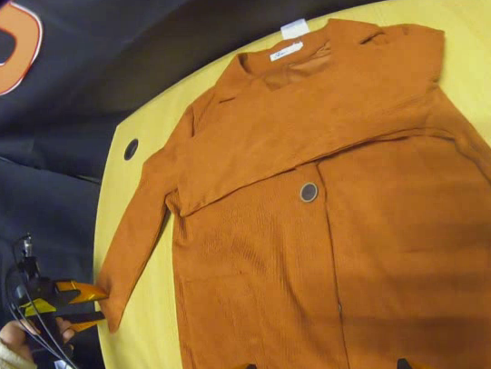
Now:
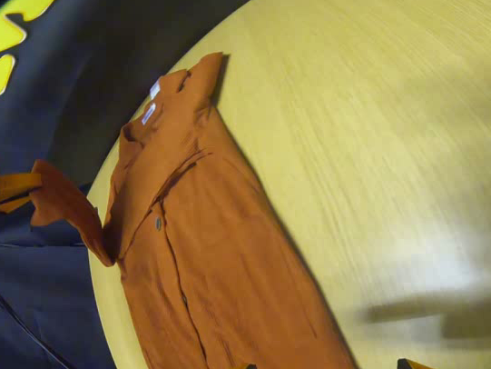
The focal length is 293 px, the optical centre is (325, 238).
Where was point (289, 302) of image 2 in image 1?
out of view
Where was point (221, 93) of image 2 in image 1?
[444, 74]
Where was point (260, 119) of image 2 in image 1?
out of view
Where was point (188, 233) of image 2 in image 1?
[377, 219]
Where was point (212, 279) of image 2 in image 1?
[415, 289]
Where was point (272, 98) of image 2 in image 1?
out of view
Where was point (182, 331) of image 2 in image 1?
[315, 345]
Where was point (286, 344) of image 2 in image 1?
out of view
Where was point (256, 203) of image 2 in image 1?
out of view
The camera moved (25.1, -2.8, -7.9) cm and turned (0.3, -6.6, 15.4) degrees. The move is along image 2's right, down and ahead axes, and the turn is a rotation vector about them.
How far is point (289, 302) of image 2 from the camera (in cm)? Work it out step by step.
Same point in image 1: out of view, so can't triangulate
Depth ~ 25.8 cm
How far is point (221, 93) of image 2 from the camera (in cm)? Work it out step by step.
Same point in image 1: (444, 74)
Lens distortion: too large to triangulate
Depth ~ 34.6 cm
